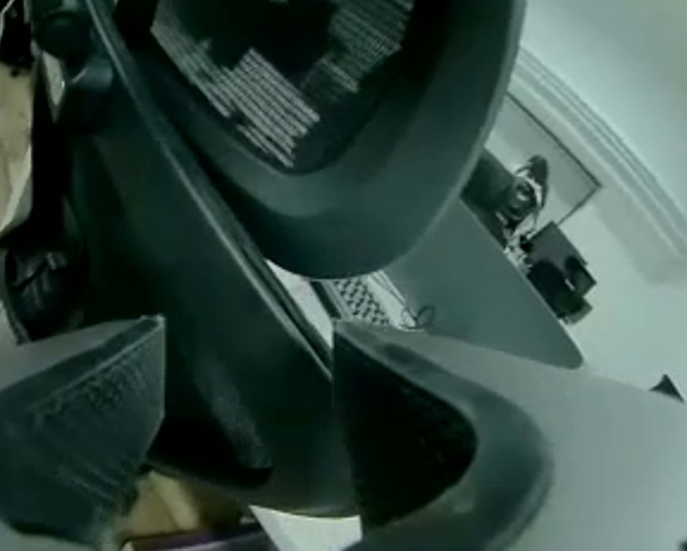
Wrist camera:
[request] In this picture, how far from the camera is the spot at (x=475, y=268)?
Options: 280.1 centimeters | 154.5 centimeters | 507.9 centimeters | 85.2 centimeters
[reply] 85.2 centimeters
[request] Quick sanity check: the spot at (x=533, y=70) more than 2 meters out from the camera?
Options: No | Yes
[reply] Yes
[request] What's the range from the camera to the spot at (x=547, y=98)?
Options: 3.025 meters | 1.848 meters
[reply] 3.025 meters
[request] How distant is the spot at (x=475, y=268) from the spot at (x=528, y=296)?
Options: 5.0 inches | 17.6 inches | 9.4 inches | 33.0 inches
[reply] 5.0 inches
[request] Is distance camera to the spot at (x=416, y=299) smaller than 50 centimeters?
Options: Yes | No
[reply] No
